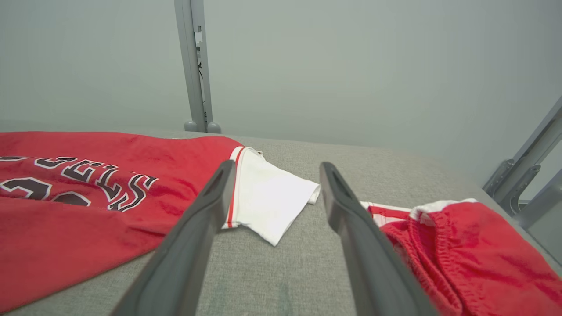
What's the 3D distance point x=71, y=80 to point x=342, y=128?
78.8 centimeters
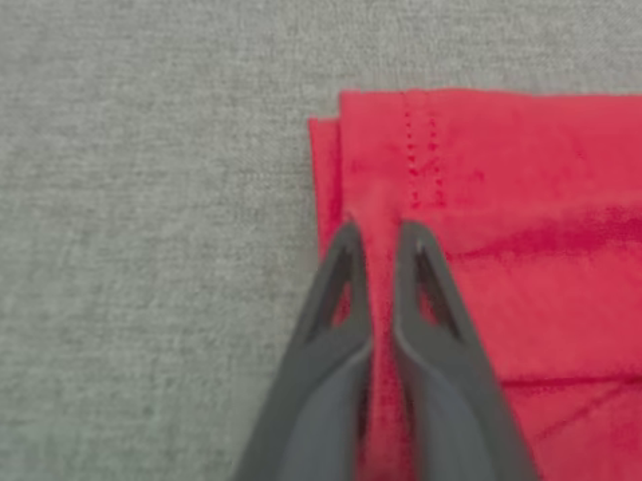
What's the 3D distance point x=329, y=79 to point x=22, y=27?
7.6 centimeters
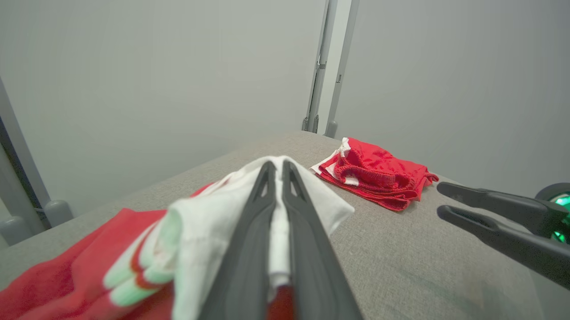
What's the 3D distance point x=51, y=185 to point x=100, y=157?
10.0 centimeters
